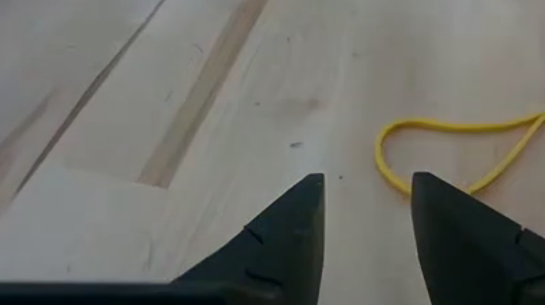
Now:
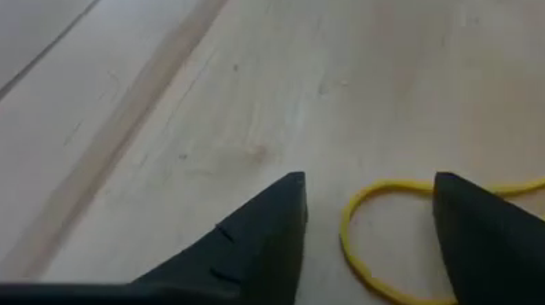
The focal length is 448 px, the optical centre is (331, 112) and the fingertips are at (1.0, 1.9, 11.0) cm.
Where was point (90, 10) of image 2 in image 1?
out of view
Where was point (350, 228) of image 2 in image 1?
[382, 151]
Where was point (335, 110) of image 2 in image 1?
[365, 70]
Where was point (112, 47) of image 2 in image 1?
[191, 23]
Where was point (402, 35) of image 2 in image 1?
[417, 11]
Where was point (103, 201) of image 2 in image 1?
[205, 131]
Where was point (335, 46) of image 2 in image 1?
[364, 21]
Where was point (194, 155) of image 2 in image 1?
[265, 103]
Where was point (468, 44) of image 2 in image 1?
[470, 19]
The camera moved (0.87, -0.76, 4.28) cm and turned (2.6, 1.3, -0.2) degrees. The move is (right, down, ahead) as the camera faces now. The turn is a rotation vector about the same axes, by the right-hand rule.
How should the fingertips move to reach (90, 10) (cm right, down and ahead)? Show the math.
In image 1: out of view, so can't triangulate
Estimated depth ≈ 15.6 cm
Right of the camera = (x − centre x) × depth / focal length = (90 − 331) × 15.6 / 448 = -8.4 cm
Down from the camera = (y − centre y) × depth / focal length = (10 − 112) × 15.6 / 448 = -3.6 cm
From the fingertips = (right, down, depth) − fingertips = (-8.4, -3.6, 15.6) − (1.0, 1.9, 11.0) = (-9.4, -5.5, 4.6) cm
Would the fingertips close on that exact spot? no
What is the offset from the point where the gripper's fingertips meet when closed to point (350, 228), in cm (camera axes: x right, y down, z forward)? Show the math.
In image 1: (382, 151)
Lens distortion: small
With the camera's turn undone = (382, 151) rotated by (-2.6, -1.3, 0.2) degrees = (372, 172)
Parallax in y = 172 − 228 = -56 px
Pixels from centre = 172 − 112 = 60 px
Depth = (focal length × move down − pixels from centre × move ahead) / parallax = (448 × (-0.76) − 60 × 4.28) / (-56) = (-340.48 − 256.8) / (-56) = -597.28 / (-56) = 10.7 cm
Right of the camera = (x − centre x) × depth / focal length = (350 − 331) × 10.7 / 448 = 0.5 cm
Down from the camera = (y − centre y) × depth / focal length = (228 − 112) × 10.7 / 448 = 2.8 cm
From the fingertips = (right, down, depth) − fingertips = (0.5, 2.8, 10.7) − (1.0, 1.9, 11.0) = (-0.5, 0.9, -0.3) cm
Would the fingertips close on that exact spot? yes
